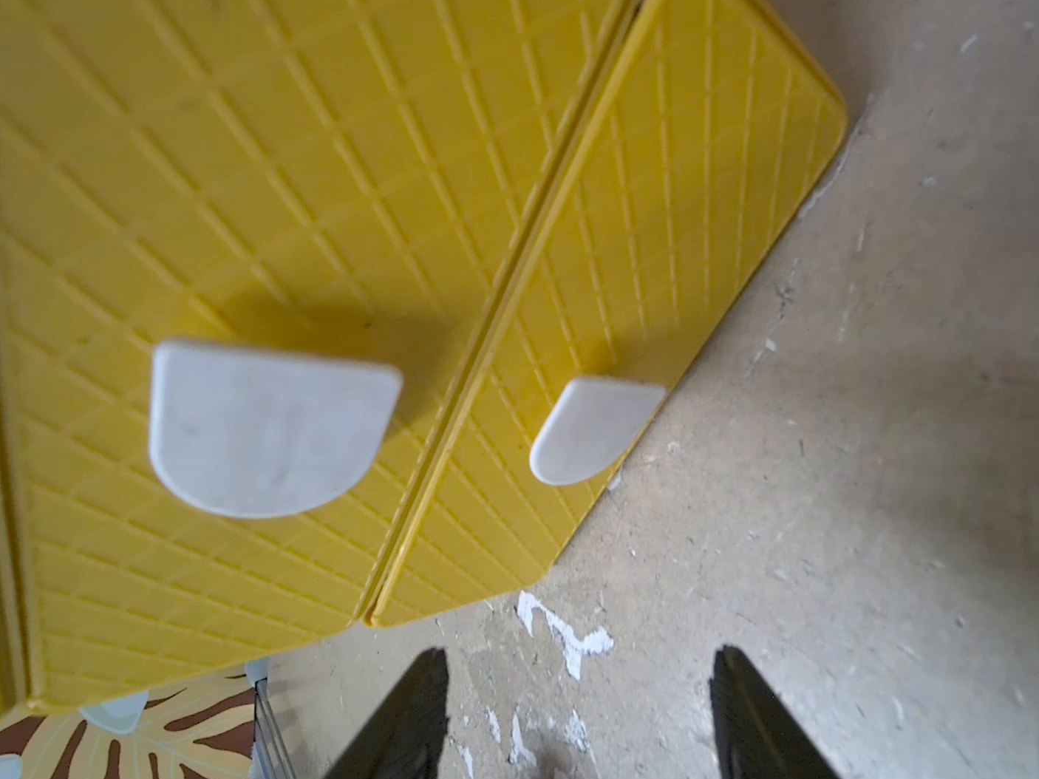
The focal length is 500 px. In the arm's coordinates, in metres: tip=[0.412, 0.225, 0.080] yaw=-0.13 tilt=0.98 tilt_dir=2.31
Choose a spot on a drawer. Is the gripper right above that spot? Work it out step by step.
Drawer: pixel (265, 140)
Where the gripper would land: (762, 604)
Error right in the picture ≈ 0.002 m
Error up in the picture ≈ 0.077 m
Picture right, in the arm's axes = (cos(yaw), sin(yaw)) = (cos(-0.13), sin(-0.13)) = (0.992, -0.130)
Picture up, in the arm's axes = (-sin(yaw), cos(yaw)) = (0.130, 0.992)
Move = error right · picture right + error up · picture up = 0.002 · (0.992, -0.130) + 0.077 · (0.130, 0.992) = (0.012, 0.076) m
New position = tip + move = (0.412, 0.225) + (0.012, 0.076) = (0.424, 0.301) m
Distance to move = √(0.012² + 0.076²) = 0.077 m
Lined up (within 0.02 m)? 0.077 ≥ 0.02, so no
